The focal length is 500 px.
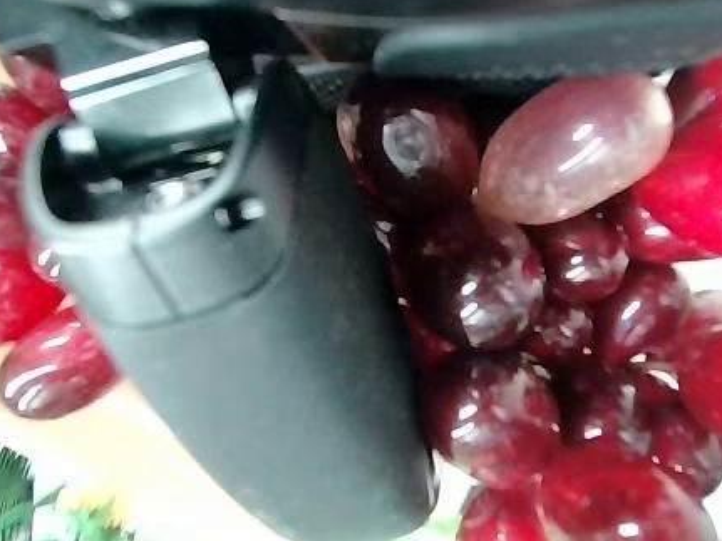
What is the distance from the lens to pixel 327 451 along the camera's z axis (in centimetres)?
7.2

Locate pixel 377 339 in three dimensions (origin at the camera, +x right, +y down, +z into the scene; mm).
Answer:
(2, 9, 69)

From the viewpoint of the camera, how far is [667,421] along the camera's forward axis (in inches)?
3.55

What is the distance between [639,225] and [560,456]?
4.1 cm

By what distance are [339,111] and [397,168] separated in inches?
0.50

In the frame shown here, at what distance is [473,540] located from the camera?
89 millimetres

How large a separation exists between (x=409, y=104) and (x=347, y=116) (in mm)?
10

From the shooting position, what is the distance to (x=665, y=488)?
71mm

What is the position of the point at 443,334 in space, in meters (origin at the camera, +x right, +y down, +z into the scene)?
(0.013, 0.010, 0.079)

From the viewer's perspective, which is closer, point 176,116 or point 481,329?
point 176,116

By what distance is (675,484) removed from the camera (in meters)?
0.074

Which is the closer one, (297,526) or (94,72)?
(94,72)

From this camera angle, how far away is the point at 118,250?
50 mm

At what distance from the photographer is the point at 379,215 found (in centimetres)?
8.2

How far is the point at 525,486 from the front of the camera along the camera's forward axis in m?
0.084

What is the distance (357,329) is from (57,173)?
37 millimetres

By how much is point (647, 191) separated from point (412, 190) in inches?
1.56

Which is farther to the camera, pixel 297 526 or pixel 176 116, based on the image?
pixel 297 526

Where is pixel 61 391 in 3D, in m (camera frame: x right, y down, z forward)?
(-0.055, 0.022, 0.099)

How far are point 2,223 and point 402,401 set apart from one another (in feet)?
0.256

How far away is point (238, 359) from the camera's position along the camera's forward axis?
5.9cm
